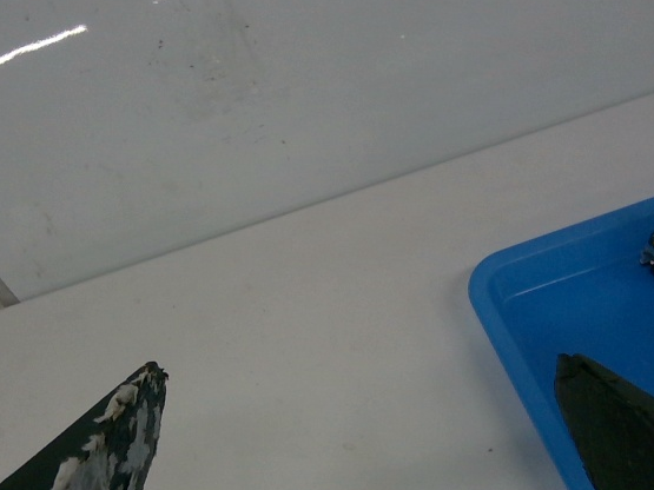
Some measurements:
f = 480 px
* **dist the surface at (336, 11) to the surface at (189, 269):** 27.6 cm
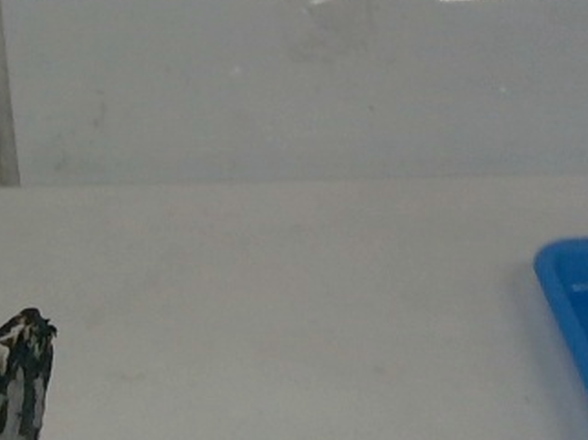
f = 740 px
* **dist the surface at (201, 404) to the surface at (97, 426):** 6.6 cm
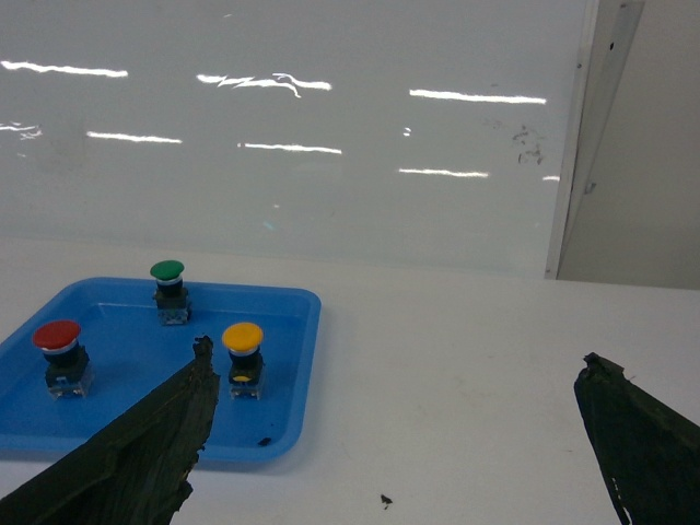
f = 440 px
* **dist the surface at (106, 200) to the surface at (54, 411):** 42.0 cm
